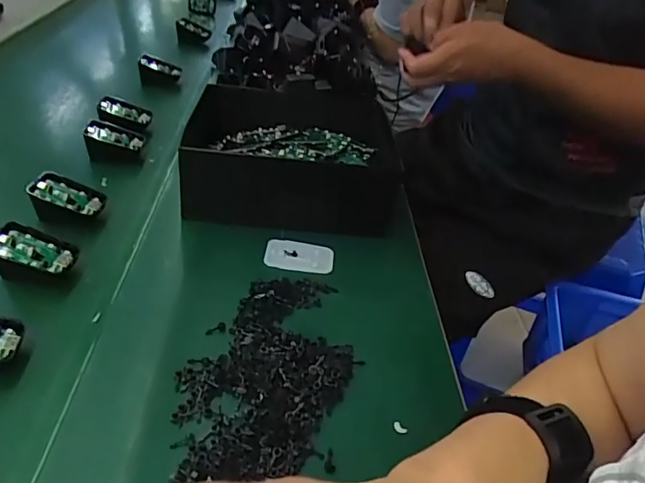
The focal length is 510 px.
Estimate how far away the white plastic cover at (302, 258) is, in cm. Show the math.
Edge pixels: (265, 251), (333, 263)
Real size ≈ 7.3 cm
Size in the image = sqrt((333 - 265)^2 + (263 - 251)^2) = 69 px
Depth = focal length * real size / size in the image = 510 * 7.3 / 69 = 54.0 cm
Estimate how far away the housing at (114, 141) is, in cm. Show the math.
Edge pixels: (83, 134), (145, 147)
Real size ≈ 8.1 cm
Size in the image = sqrt((145 - 83)^2 + (147 - 134)^2) = 63 px
Depth = focal length * real size / size in the image = 510 * 8.1 / 63 = 65.6 cm
